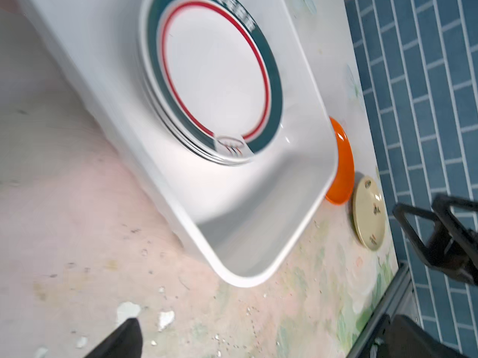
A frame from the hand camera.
Question: Horizontal alignment with the orange plate @ <343, 184> requires moving which way, left or right?
a) left b) right
Answer: b

Question: What is the depth value of the orange plate @ <343, 184>?
a) 0.485 meters b) 0.232 meters c) 0.111 meters d) 0.053 meters
Answer: a

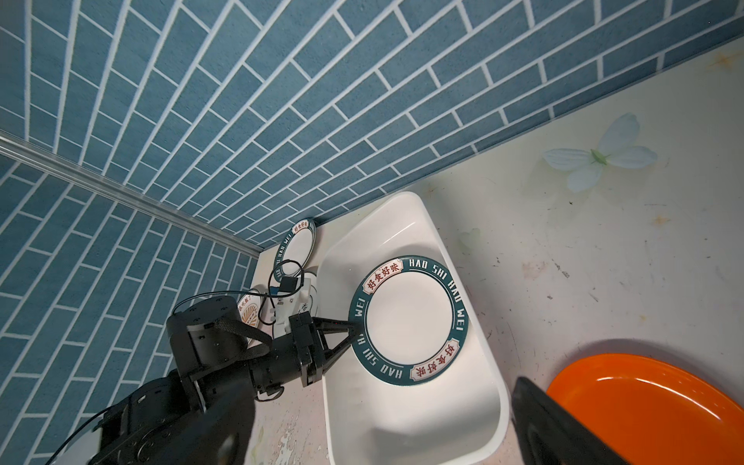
Question: Horizontal alignment with the orange plate @ <657, 414> requires moving which way, left or right?
a) left b) right
Answer: b

Question: What is the depth value of the orange plate @ <657, 414>?
a) 0.062 meters b) 0.230 meters c) 0.120 meters
Answer: b

